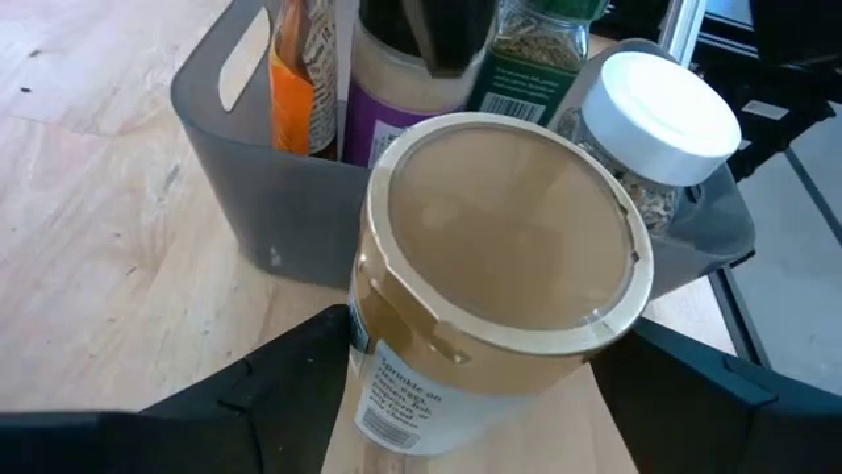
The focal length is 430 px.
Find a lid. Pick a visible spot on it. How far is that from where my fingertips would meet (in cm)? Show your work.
Where the fingertips would meet: pixel (463, 316), depth: about 11.0 cm
Lid: pixel (659, 119), depth: about 11.7 cm
Forward = object depth - fingertip depth = 11.7 - 11.0 = 0.7 cm
Right of the fingertips: about 5.5 cm
Down from the fingertips: about -5.3 cm
Total distance = sqrt(forward^2 + right^2 + down^2) = sqrt(0.7^2 + 5.5^2 + (-5.3)^2) = 7.7 cm
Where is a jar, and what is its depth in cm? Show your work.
Pixel: (504, 263)
Edges: (353, 269), (640, 314)
Apparent span = sqrt((640 - 353)^2 + (314 - 269)^2) = 291 px
Real span: about 5.3 cm
Depth = focal length * real span / apparent span = 430 * 5.3 / 291 = 7.8 cm
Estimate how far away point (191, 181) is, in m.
0.20
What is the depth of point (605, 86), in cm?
12.1
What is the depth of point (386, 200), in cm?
7.7
